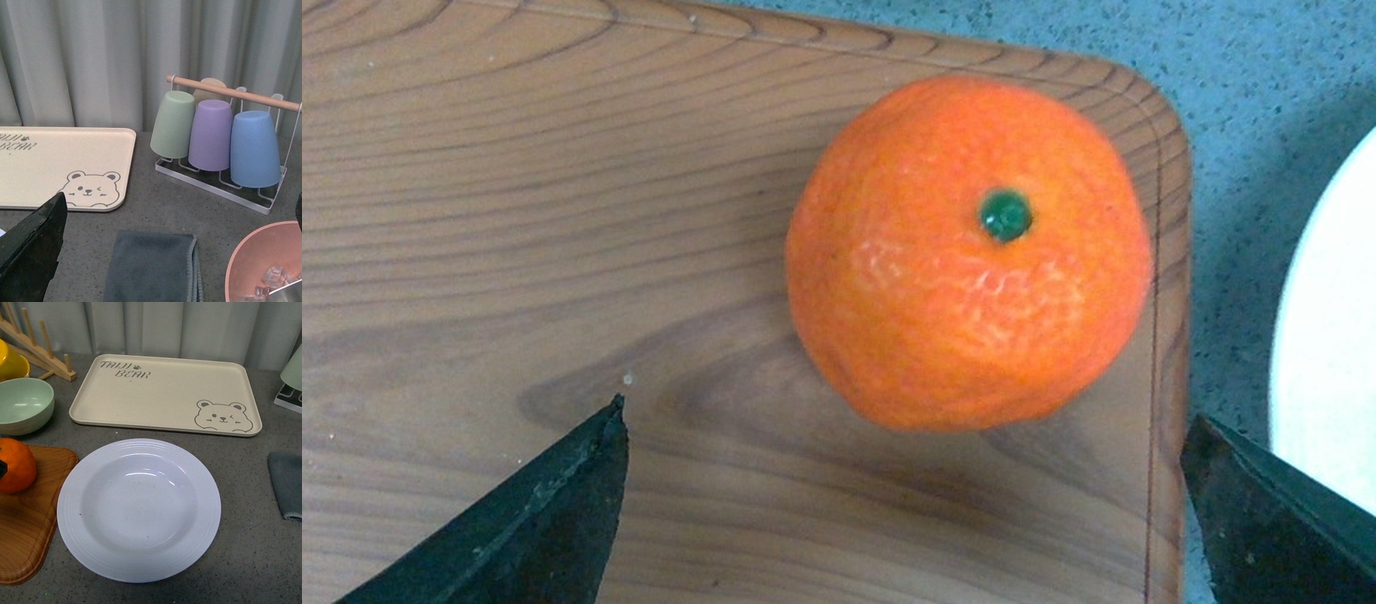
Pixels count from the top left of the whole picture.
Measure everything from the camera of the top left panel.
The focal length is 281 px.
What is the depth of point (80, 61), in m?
0.63
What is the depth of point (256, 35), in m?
0.61
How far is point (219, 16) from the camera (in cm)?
58.2
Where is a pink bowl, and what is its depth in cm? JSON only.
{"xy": [272, 261], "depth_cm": 33.4}
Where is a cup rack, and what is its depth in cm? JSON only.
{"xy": [243, 95], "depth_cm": 46.8}
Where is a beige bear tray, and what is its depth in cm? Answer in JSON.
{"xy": [27, 165], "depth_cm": 59.0}
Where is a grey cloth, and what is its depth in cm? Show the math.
Pixel: (153, 267)
Edge pixels: (109, 266), (199, 266)
Apparent size = 199 - 109 = 90 px
True size: about 12.2 cm
Distance from the camera = focal length * true size / apparent size = 281 * 12.2 / 90 = 38.1 cm
